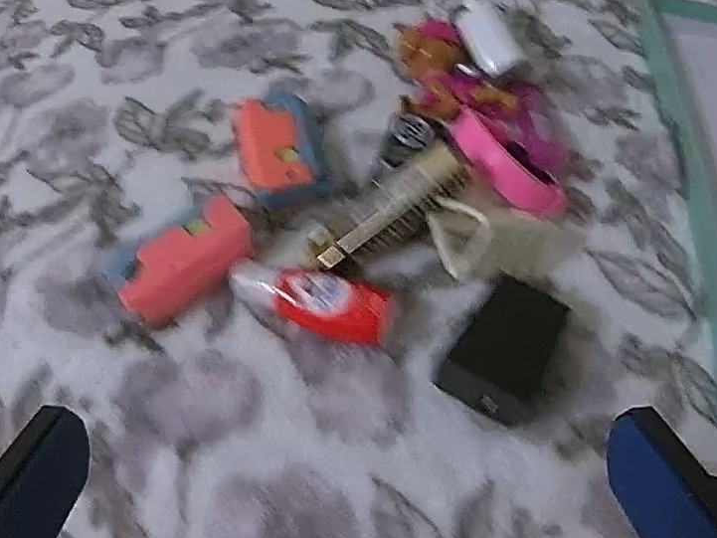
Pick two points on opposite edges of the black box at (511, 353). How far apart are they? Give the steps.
Actual size ~ 5.9 cm
Opposite edges: (474, 411), (550, 293)
Size in pixels = sqrt((550 - 474)**2 + (411 - 293)**2) = 140 px
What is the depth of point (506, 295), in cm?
25.0
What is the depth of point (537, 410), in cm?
24.7
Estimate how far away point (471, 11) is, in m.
0.33
